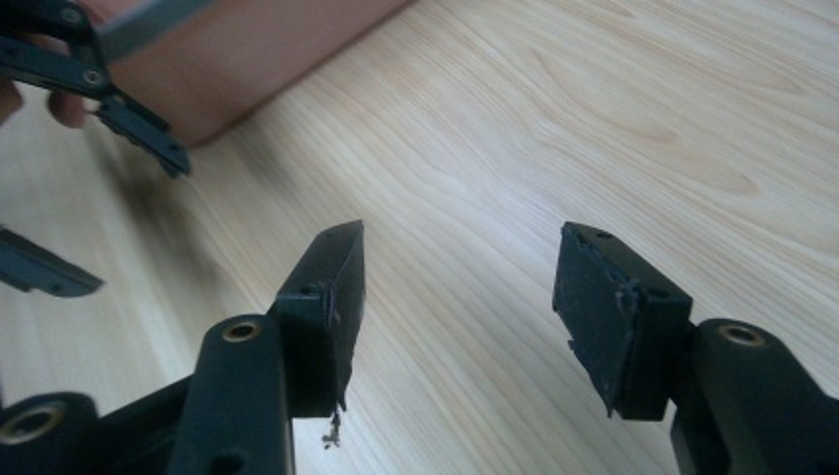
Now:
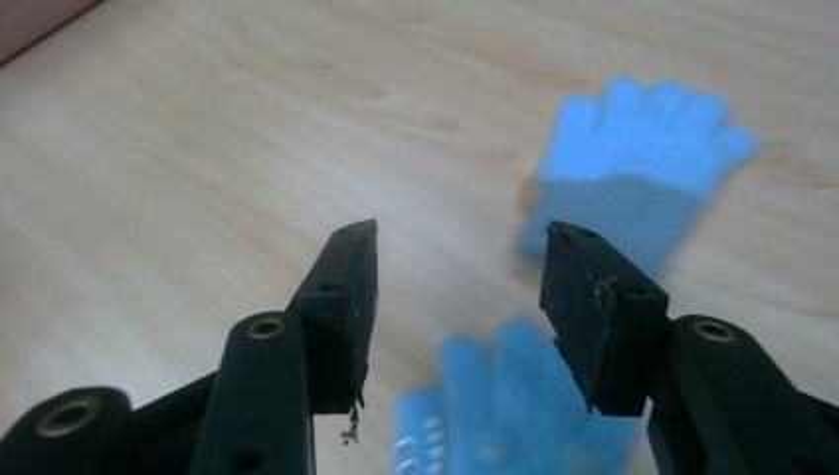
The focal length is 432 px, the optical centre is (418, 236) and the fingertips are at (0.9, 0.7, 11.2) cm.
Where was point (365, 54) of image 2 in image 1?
[716, 127]
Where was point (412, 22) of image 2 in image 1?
[783, 91]
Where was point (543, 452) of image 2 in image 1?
out of view
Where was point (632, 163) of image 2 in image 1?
out of view
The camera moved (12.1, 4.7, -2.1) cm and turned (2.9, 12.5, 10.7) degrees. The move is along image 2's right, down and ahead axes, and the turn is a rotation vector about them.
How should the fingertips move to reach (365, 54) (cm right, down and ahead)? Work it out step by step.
In image 1: (716, 127)
Lens distortion: small
With the camera's turn undone = (716, 127) rotated by (-2.9, -12.5, -10.7) degrees = (572, 121)
Parallax in x = 572 − 365 = 207 px
Pixels from centre = 572 − 418 = 154 px
Depth = (focal length × move right − pixels from centre × move ahead) ÷ parallax = (432 × 12.1 − 154 × (-2.1)) ÷ 207 = (5227.2 − (-323.4)) ÷ 207 = 5550.6 ÷ 207 = 26.8 cm
Right of the camera ≈ -3.4 cm
Down from the camera ≈ -11.4 cm
Offset = (right, down, depth) − fingertips = (-3.4, -11.4, 26.8) − (0.9, 0.7, 11.2) = (-4.3, -12.1, 15.6) cm
Between the fingers? no
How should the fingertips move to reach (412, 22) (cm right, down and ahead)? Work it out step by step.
In image 1: (783, 91)
Lens distortion: small
With the camera's turn undone = (783, 91) rotated by (-2.9, -12.5, -10.7) degrees = (616, 85)
Parallax in x = 616 − 412 = 204 px
Pixels from centre = 616 − 418 = 198 px
Depth = (focal length × move right − pixels from centre × move ahead) ÷ parallax = (432 × 12.1 − 198 × (-2.1)) ÷ 204 = (5227.2 − (-415.8)) ÷ 204 = 5643 ÷ 204 = 27.7 cm
Right of the camera = (x − centre x) × depth ÷ focal length = (412 − 418) × 27.7 ÷ 432 = -0.4 cm
Down from the camera = (y − centre y) × depth ÷ focal length = (22 − 236) × 27.7 ÷ 432 = -13.7 cm
Offset = (right, down, depth) − fingertips = (-0.4, -13.7, 27.7) − (0.9, 0.7, 11.2) = (-1.3, -14.4, 16.5) cm
Between the fingers? no
